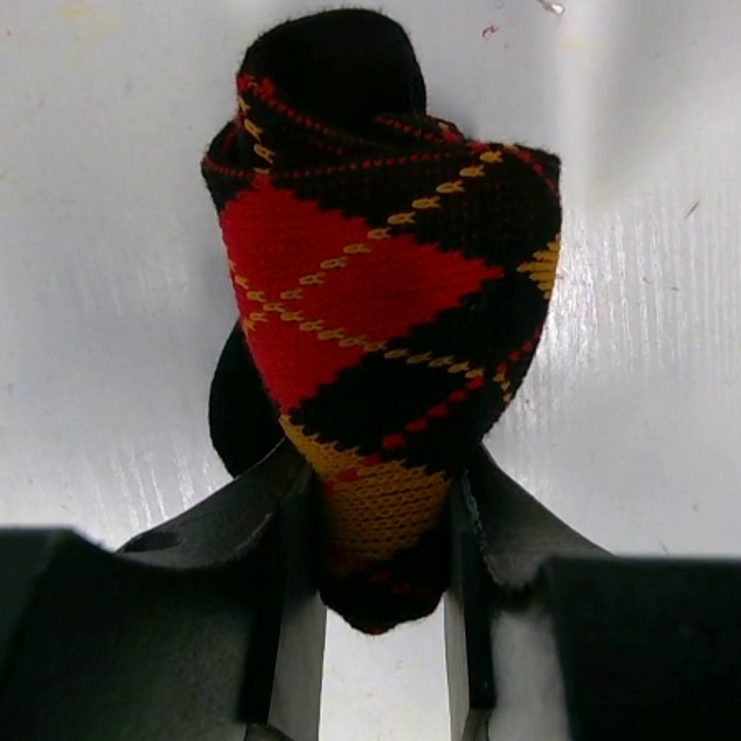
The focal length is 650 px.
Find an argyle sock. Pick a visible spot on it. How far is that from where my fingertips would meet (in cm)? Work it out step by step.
Where the fingertips would meet: at (395, 426), depth ≈ 14.9 cm
Argyle sock: at (393, 241), depth ≈ 9.0 cm
Ahead = object depth - fingertip depth = 9.0 - 14.9 = -5.9 cm
Right of the fingertips ≈ 0.2 cm
Down from the fingertips ≈ -3.3 cm
Total distance = √(ahead² + right² + down²) = √((-5.9)² + 0.2² + (-3.3)²) = 6.8 cm
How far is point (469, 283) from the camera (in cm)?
9.5
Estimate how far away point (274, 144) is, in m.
0.09
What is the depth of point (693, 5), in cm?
14.5
